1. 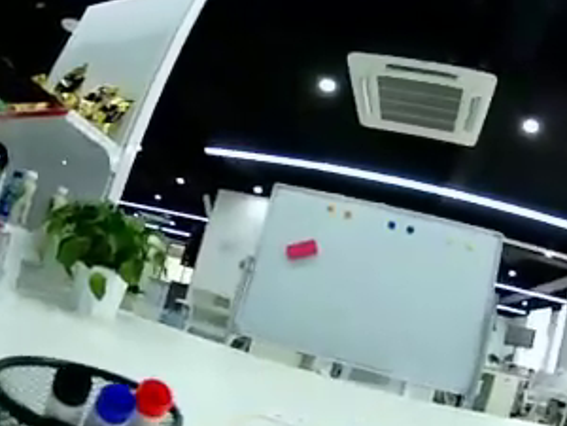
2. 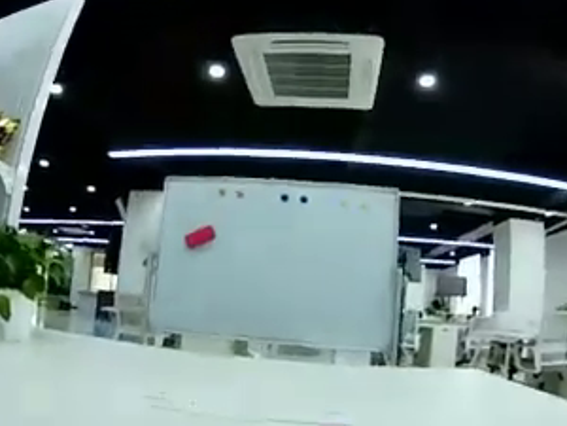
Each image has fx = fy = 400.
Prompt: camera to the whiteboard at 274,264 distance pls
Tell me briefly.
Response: Around 1.426 meters.

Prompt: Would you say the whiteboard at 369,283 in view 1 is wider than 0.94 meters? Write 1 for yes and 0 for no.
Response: 0

